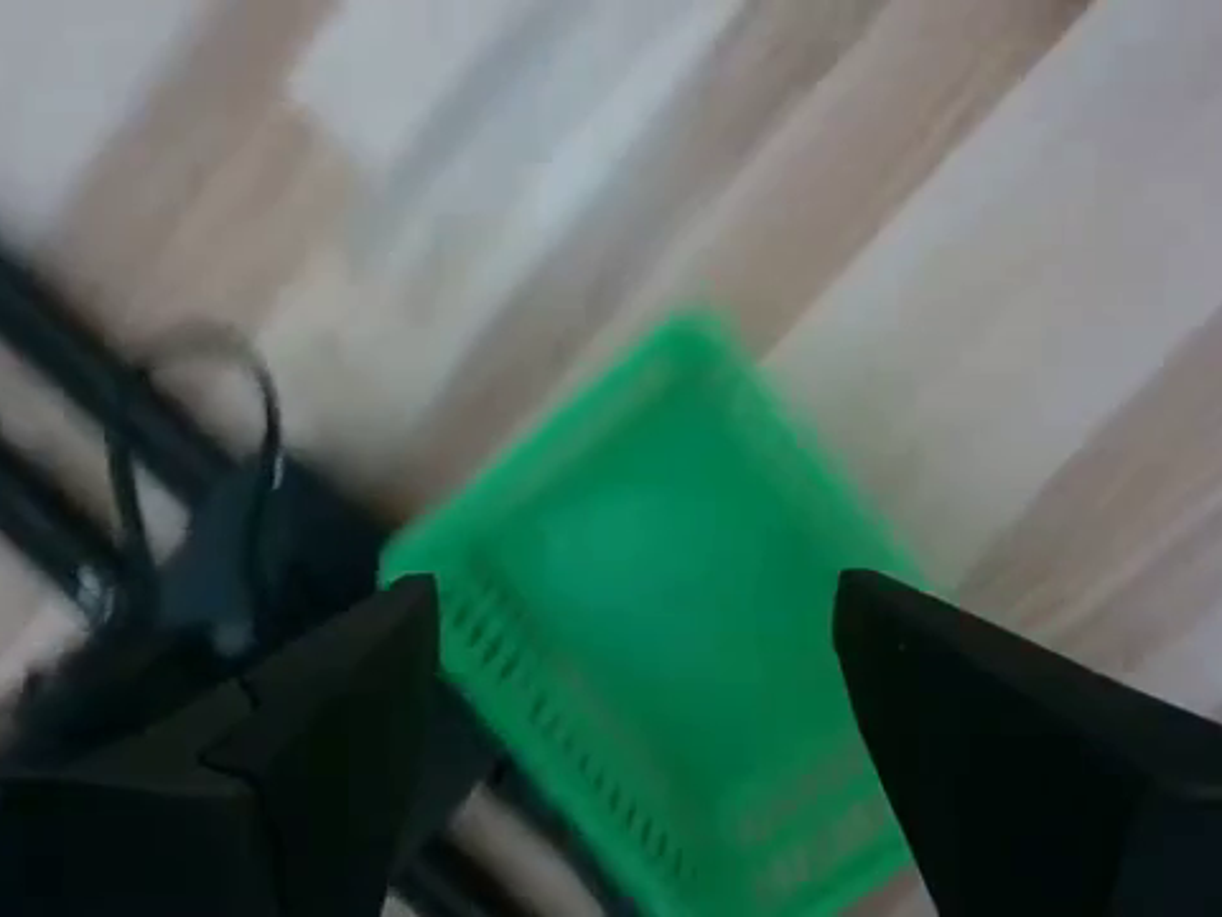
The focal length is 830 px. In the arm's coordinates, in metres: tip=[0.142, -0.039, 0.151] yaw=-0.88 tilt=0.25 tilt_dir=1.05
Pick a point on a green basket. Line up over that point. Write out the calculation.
Green basket: pixel (640, 551)
Going straight down, the gripper lands at: (638, 470)
Offset right in the picture ≈ 0.001 m
Offset up in the picture ≈ -0.027 m
Picture right, in the arm's axes = (cos(yaw), sin(yaw)) = (cos(-0.88), sin(-0.88)) = (0.637, -0.771)
Picture up, in the arm's axes = (-sin(yaw), cos(yaw)) = (0.771, 0.637)
Move = offset right × picture right + offset up × picture up = 0.001 × (0.637, -0.771) + (-0.027) × (0.771, 0.637) = (-0.020, -0.018) m
Target = tip + move = (0.142, -0.039) + (-0.020, -0.018) = (0.122, -0.057) m
Length of the move = √((-0.020)² + (-0.018)²) = 0.027 m
Already lined up (within 0.02 m)? 0.027 ≥ 0.02, so no
